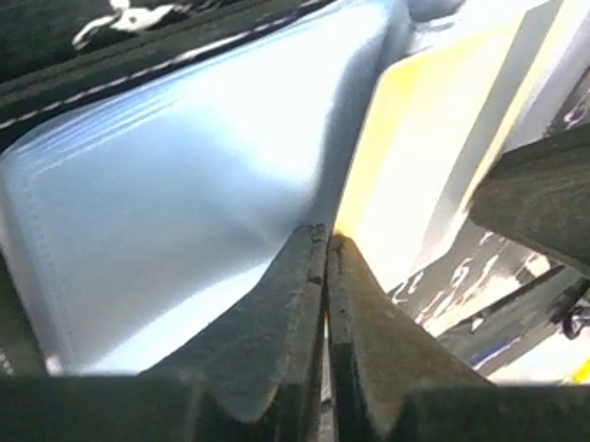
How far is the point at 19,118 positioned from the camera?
0.093 metres

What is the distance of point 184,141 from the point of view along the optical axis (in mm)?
112

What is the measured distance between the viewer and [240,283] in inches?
5.96

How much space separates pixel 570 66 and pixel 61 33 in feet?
0.395

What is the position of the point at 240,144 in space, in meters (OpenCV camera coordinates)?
(-0.009, -0.012, 0.120)

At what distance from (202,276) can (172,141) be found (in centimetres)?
3.8

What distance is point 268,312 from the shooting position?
3.95 inches

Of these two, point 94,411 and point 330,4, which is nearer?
point 94,411

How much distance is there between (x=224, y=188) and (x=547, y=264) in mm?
293

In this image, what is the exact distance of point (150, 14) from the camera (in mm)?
98

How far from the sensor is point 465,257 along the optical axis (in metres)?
0.276

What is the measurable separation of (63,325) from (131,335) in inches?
0.65

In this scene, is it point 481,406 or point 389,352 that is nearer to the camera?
point 481,406

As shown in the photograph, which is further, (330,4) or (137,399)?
(330,4)

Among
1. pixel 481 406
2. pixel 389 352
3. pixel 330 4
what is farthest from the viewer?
pixel 330 4

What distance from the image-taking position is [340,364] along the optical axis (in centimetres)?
8.6

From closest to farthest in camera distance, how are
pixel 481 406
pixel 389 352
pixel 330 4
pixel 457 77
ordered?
pixel 481 406, pixel 389 352, pixel 330 4, pixel 457 77

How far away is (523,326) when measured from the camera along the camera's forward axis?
47.5cm

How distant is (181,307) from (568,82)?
0.346ft

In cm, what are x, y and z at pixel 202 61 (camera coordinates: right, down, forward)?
(-1.3, -2.2, 10.3)

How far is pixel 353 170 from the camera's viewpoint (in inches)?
5.77

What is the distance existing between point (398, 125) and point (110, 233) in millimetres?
58

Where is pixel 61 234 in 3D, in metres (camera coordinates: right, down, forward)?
(-0.034, 0.002, 0.112)
